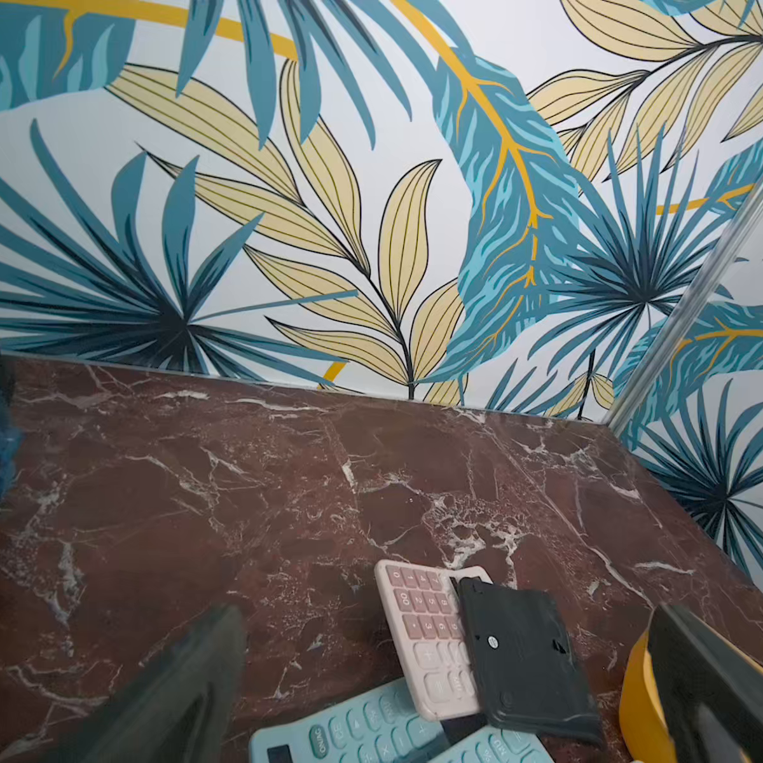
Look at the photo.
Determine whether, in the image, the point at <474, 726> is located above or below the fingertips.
The point at <474, 726> appears below the fingertips in the image.
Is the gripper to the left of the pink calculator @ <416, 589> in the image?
No
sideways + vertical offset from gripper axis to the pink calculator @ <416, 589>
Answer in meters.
To center the pink calculator @ <416, 589> on the tool axis, the gripper moves 0.024 meters to the left and 0.239 meters down.
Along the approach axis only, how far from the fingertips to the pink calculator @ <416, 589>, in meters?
0.198 meters in the pointing direction.
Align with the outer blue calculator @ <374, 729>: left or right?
Left, as far as I can tell.
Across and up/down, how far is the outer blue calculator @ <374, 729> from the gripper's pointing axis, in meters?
Move the gripper 0.049 meters to the left and 0.260 meters down.
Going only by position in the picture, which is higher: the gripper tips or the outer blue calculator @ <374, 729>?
The gripper tips are higher in the picture.
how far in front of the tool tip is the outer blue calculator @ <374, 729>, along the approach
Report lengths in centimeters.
Still 10.5 centimeters.
